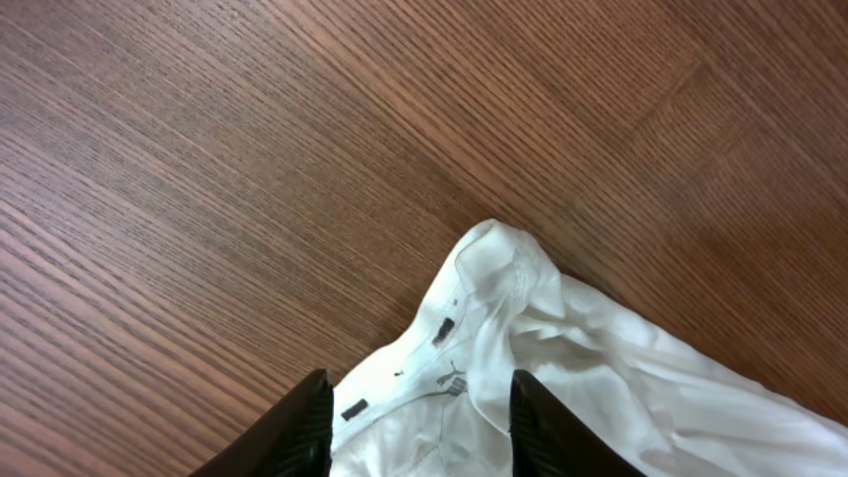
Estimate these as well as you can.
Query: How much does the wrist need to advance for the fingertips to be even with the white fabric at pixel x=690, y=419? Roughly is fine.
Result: Something like 3 in.
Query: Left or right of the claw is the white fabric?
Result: The answer is right.
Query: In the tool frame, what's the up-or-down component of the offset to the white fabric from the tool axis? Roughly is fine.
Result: 4 in down.
